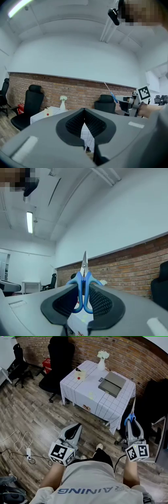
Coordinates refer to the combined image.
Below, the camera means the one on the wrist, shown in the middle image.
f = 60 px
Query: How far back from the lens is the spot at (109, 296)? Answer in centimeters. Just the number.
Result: 6.1
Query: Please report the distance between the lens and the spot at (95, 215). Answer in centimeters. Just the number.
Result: 115.7
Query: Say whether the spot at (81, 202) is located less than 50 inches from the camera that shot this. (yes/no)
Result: No.
